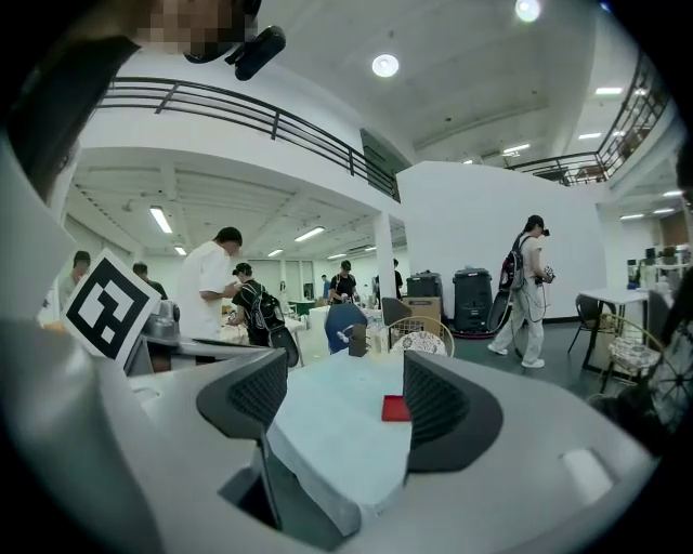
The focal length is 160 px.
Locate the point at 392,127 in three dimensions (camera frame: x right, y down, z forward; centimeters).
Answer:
(142.8, -446.0, 389.5)

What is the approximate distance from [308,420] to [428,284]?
101.64 inches

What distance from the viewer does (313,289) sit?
19.202 ft

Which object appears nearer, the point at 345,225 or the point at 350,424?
the point at 350,424

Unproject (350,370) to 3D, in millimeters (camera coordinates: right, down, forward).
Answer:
(21, 437, 672)

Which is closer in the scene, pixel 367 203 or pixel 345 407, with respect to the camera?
pixel 345 407

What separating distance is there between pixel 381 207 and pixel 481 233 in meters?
1.881

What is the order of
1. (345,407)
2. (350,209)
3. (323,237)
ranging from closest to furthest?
(345,407), (350,209), (323,237)

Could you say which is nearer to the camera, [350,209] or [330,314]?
[330,314]

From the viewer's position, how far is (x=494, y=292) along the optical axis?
7.198ft

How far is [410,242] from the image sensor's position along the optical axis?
10.961 ft

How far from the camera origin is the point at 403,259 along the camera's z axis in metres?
5.601

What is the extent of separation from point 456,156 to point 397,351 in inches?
285.66

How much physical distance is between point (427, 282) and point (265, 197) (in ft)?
10.098

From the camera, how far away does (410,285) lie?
2.701 metres

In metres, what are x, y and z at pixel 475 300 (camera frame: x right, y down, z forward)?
(1.921, 0.397, 2.027)

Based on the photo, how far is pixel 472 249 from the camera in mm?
2469

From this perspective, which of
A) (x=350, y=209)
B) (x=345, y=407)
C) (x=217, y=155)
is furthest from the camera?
(x=350, y=209)

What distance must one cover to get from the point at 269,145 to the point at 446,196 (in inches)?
123.72

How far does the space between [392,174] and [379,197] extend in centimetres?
162.6

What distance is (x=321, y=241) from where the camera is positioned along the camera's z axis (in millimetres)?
5319

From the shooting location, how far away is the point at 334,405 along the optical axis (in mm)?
448

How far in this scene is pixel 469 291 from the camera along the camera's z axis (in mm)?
2103
